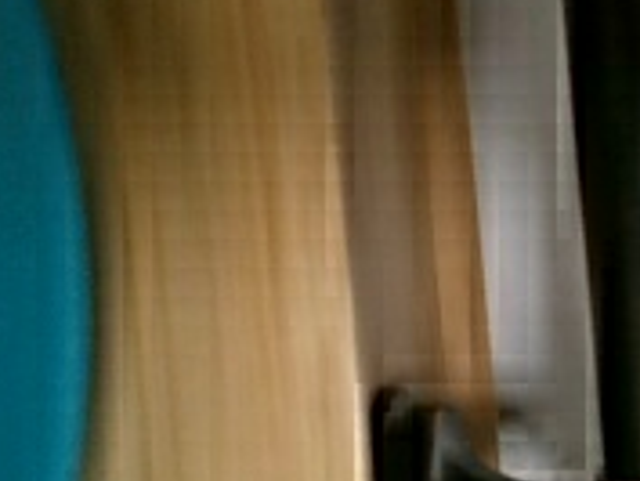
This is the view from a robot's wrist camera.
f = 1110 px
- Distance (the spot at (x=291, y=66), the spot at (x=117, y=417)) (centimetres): 5.2
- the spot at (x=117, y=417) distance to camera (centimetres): 15.5
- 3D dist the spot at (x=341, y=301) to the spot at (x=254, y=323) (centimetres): 1.2
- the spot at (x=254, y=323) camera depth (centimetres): 14.9
